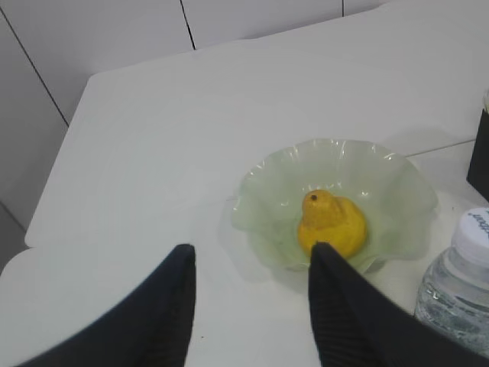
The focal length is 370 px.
The gap from the gripper tips to the ruffled green plate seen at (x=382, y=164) is around 38.3 cm.
Distance from the fingertips to the yellow pear: 27.5 cm.
